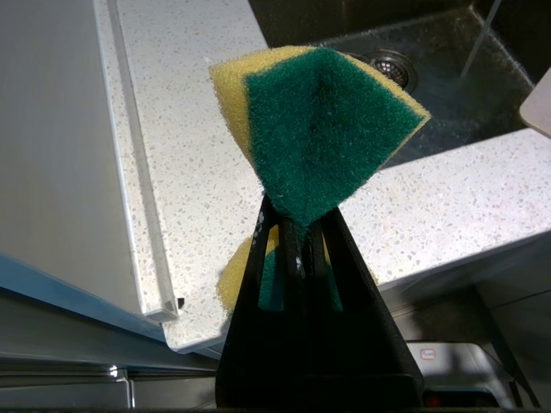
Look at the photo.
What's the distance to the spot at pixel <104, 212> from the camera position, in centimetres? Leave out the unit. 23.9
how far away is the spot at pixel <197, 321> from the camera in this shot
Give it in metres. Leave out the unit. 0.295
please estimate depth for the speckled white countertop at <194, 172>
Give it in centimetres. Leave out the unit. 35.3
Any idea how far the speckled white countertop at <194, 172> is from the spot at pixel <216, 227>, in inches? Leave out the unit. 2.4
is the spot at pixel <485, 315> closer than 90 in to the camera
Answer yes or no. Yes.
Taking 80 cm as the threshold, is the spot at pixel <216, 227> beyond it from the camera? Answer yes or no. No.
